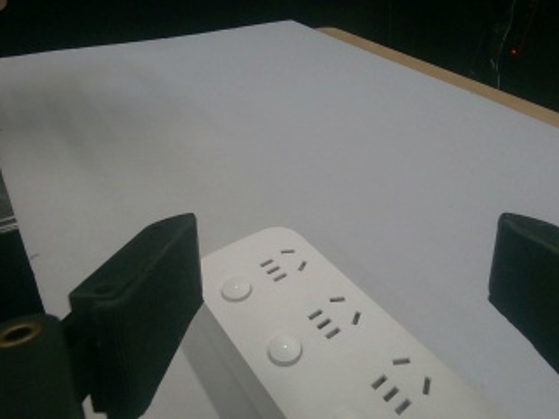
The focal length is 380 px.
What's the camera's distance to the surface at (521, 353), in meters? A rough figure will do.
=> 0.20 meters
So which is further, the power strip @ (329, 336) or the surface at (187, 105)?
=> the surface at (187, 105)
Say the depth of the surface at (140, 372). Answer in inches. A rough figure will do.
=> 3 inches
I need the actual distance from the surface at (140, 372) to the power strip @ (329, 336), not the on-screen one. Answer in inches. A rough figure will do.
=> 5 inches
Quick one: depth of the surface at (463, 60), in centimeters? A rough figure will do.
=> 193 centimeters
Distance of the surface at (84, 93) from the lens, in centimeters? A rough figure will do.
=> 45 centimeters
